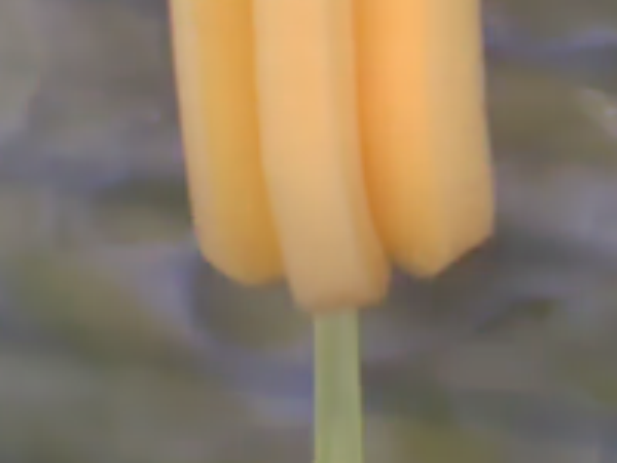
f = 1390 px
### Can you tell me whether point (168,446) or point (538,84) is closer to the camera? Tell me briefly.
That would be point (538,84).

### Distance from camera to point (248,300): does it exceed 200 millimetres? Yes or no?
yes

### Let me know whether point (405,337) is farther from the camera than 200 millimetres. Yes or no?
yes

